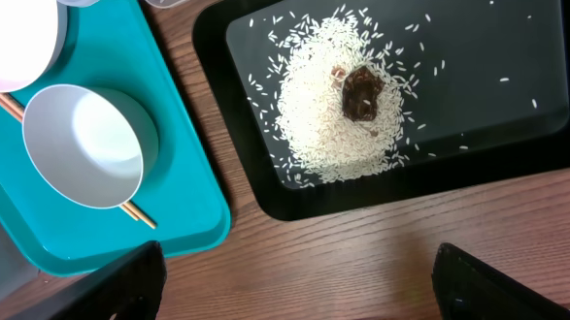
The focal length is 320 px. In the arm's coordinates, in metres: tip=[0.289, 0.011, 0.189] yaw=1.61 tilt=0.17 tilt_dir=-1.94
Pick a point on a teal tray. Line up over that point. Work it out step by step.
Teal tray: pixel (70, 237)
Where the gripper would land: (333, 108)
Offset right in the image ≈ -0.323 m
Offset up in the image ≈ -0.183 m
Image right, in the arm's axes = (cos(yaw), sin(yaw)) = (cos(1.61), sin(1.61)) = (-0.039, 0.999)
Image up, in the arm's axes = (-sin(yaw), cos(yaw)) = (-0.999, -0.039)
Move = offset right × image right + offset up × image up = -0.323 × (-0.039, 0.999) + (-0.183) × (-0.999, -0.039) = (0.195, -0.316) m
Target = tip + move = (0.289, 0.011) + (0.195, -0.316) = (0.484, -0.305) m
Distance to move = √(0.195² + (-0.316)²) = 0.371 m
Lined up already (within 0.02 m)? 0.371 ≥ 0.02, so no
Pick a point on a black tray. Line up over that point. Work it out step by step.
Black tray: pixel (523, 142)
Where the gripper would land: (333, 108)
Offset right in the image ≈ 0.156 m
Offset up in the image ≈ -0.022 m
Image right, in the arm's axes = (cos(yaw), sin(yaw)) = (cos(1.61), sin(1.61)) = (-0.039, 0.999)
Image up, in the arm's axes = (-sin(yaw), cos(yaw)) = (-0.999, -0.039)
Move = offset right × image right + offset up × image up = 0.156 × (-0.039, 0.999) + (-0.022) × (-0.999, -0.039) = (0.016, 0.157) m
Target = tip + move = (0.289, 0.011) + (0.016, 0.157) = (0.305, 0.168) m
Distance to move = √(0.016² + 0.157²) = 0.158 m
Lined up already (within 0.02 m)? 0.158 ≥ 0.02, so no
